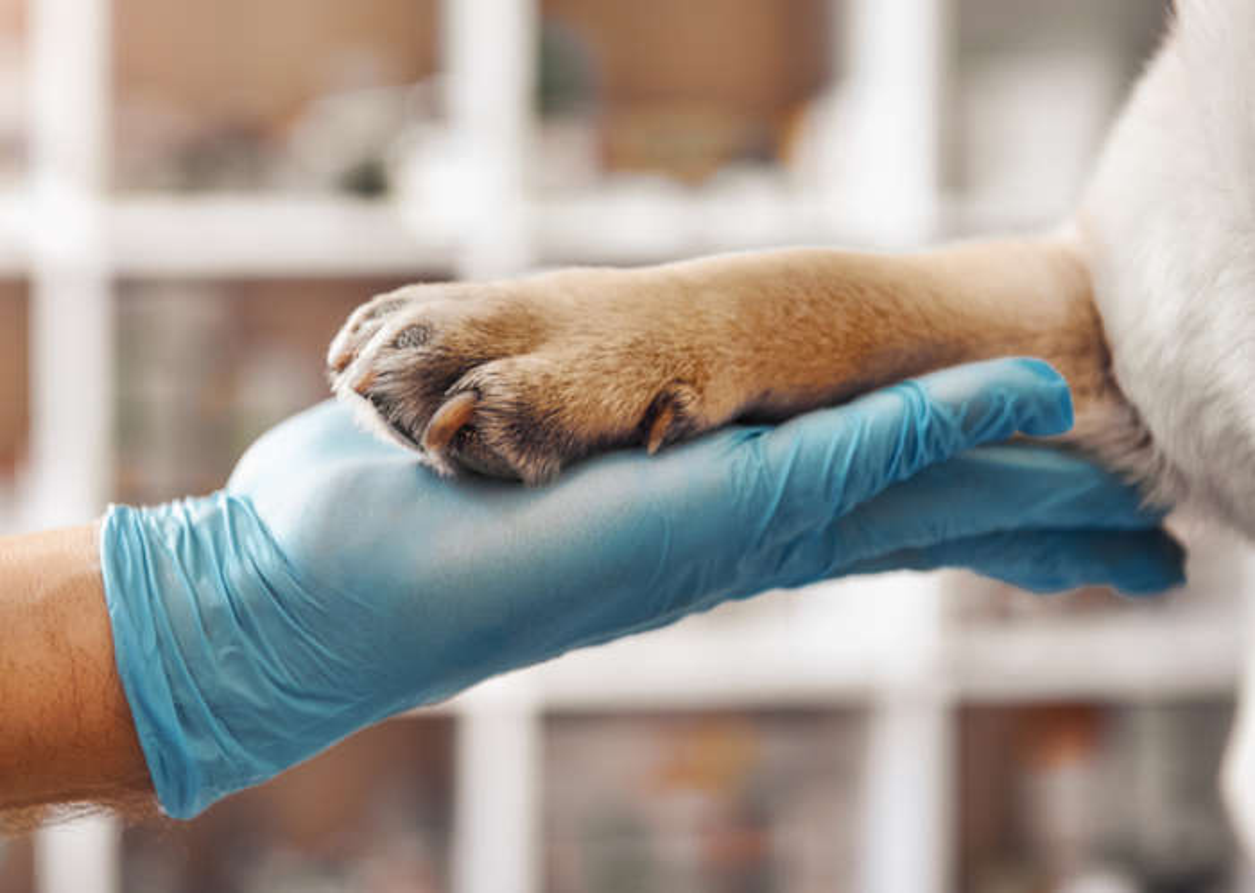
The true length of the blue latex glove, not its pixel size, is 23.1 centimetres.
Relative to the camera, the glove cuff sits at a depth of 39.5 centimetres.
The actual distance between the glove cuff at pixel column 187, row 644 and the blue latex glove at pixel column 569, row 558 is close to 8.7 centimetres.
